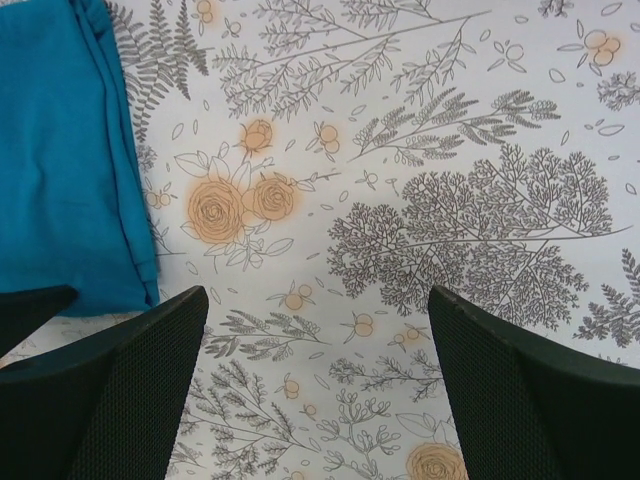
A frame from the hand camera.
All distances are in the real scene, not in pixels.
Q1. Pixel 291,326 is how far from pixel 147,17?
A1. Estimated: 21.8 centimeters.

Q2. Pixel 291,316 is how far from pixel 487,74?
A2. Estimated: 18.1 centimeters.

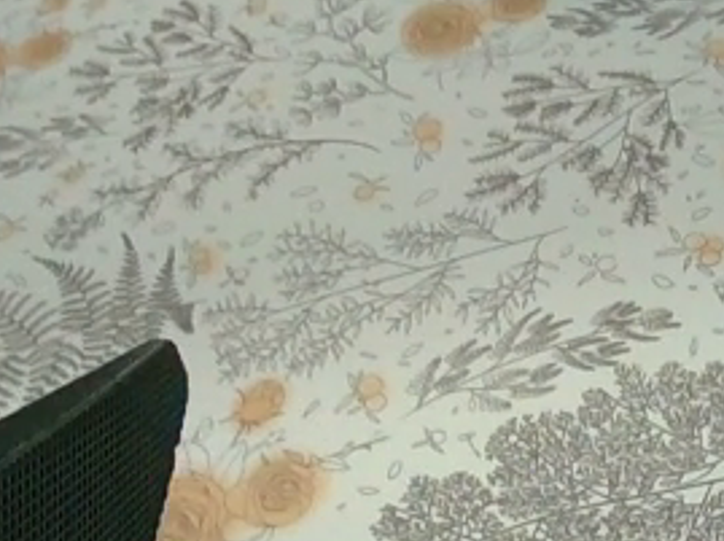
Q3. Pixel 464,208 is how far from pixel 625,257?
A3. Estimated: 7.5 centimeters.

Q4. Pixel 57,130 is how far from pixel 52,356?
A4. Estimated: 13.6 centimeters.

